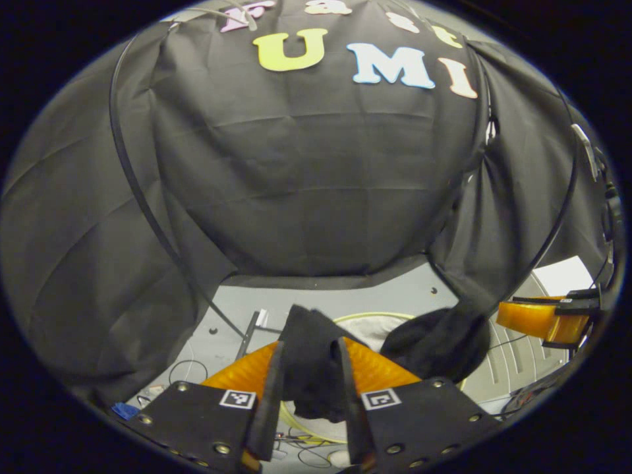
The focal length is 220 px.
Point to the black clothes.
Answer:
[312,368]

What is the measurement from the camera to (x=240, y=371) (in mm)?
82

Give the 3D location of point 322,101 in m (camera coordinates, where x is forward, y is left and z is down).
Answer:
(0.358, -0.017, -0.324)

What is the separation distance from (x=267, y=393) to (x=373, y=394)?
0.141 feet

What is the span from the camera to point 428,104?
34.6 cm

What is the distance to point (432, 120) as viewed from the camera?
1.224 feet

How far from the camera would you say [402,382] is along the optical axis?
68mm

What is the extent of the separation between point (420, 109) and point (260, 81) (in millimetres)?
361

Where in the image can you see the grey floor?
(395,289)

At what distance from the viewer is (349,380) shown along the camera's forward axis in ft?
0.246

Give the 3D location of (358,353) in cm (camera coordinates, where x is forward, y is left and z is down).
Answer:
(10.3, -2.5, 7.6)

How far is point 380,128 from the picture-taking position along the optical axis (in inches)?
15.73

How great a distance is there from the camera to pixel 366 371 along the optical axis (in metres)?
0.082

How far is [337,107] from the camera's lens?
0.368 metres
